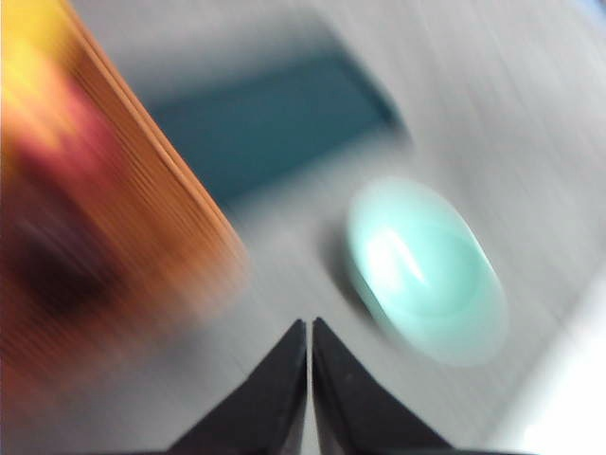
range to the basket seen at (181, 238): 0.343 metres.
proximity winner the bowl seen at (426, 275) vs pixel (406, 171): The bowl seen at (426, 275).
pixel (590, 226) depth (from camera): 0.536 metres.
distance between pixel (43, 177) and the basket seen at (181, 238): 0.103 metres.
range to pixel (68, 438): 0.282 metres.
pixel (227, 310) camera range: 0.355 metres.
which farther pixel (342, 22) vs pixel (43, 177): Pixel (342, 22).
